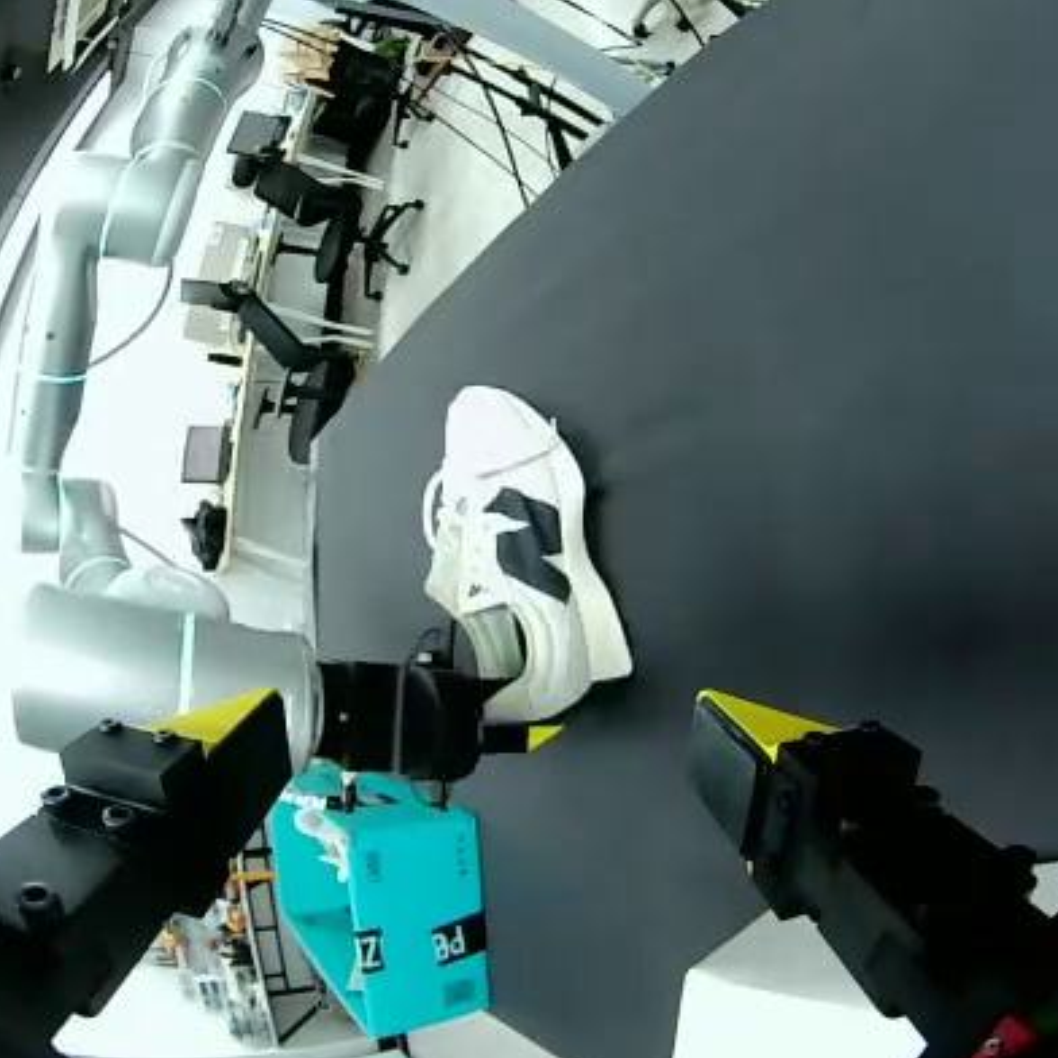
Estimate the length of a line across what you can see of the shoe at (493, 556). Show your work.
Actual size ≈ 12.9 cm
Edge pixels: (431, 574), (584, 532)
Apparent size = √((584 - 431)² + (574 - 532)²) = 159 px
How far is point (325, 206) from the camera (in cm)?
280.6
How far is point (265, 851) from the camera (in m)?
2.744
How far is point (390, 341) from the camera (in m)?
3.079
